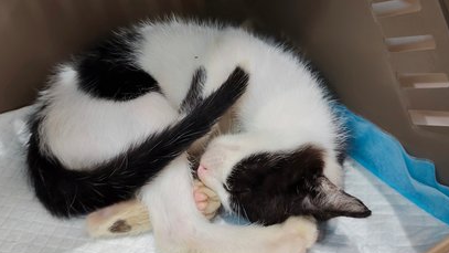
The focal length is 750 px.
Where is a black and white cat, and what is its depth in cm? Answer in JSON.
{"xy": [150, 138], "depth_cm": 52.2}
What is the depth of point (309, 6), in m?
0.619
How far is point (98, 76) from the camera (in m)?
0.574
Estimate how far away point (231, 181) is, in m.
0.523
